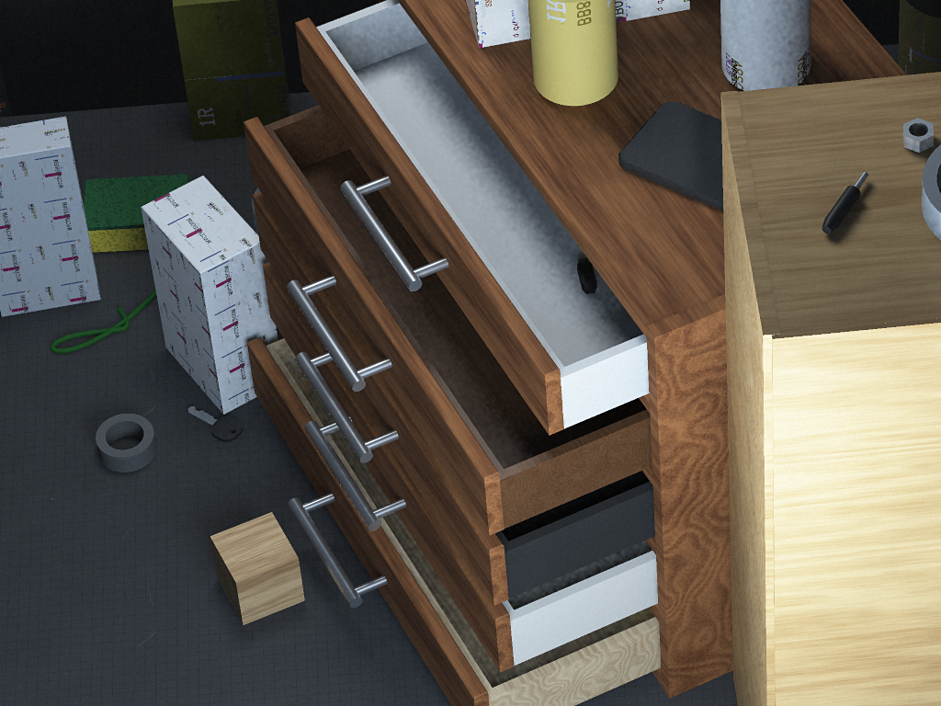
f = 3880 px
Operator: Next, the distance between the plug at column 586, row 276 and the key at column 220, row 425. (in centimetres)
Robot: 50
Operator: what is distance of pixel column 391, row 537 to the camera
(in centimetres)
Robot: 305
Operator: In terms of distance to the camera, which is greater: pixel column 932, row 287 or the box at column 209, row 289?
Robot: box at column 209, row 289
